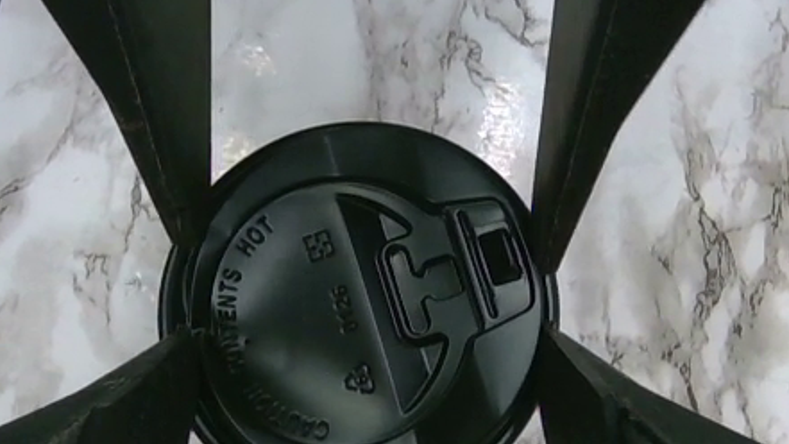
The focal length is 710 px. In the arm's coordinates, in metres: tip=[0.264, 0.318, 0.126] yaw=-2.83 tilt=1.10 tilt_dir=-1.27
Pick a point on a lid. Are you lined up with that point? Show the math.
Lid: pixel (362, 289)
Going straight down, the gripper lands at: (364, 354)
Offset right in the image ≈ -0.001 m
Offset up in the image ≈ 0.014 m
Image right, in the arm's axes = (cos(yaw), sin(yaw)) = (cos(-2.83), sin(-2.83)) = (-0.952, -0.307)
Image up, in the arm's axes = (-sin(yaw), cos(yaw)) = (0.307, -0.952)
Move = offset right × image right + offset up × image up = -0.001 × (-0.952, -0.307) + 0.014 × (0.307, -0.952) = (0.005, -0.013) m
Target = tip + move = (0.264, 0.318) + (0.005, -0.013) = (0.269, 0.305) m
Distance to move = √(0.005² + (-0.013)²) = 0.014 m
Lined up (within 0.02 m)? 0.014 < 0.02, so yes
